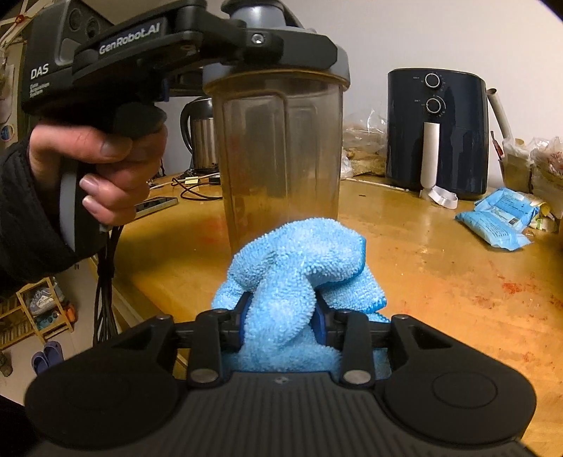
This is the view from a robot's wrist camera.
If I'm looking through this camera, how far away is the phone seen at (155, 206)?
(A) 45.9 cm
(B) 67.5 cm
(A) 45.9 cm
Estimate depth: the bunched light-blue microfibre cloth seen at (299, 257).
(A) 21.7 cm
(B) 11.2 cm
(B) 11.2 cm
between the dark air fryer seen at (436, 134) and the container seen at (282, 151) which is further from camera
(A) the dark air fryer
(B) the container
(A) the dark air fryer
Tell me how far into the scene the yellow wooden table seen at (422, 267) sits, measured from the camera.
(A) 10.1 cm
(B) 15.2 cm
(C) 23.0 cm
(C) 23.0 cm
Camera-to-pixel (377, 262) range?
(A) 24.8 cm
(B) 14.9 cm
(A) 24.8 cm
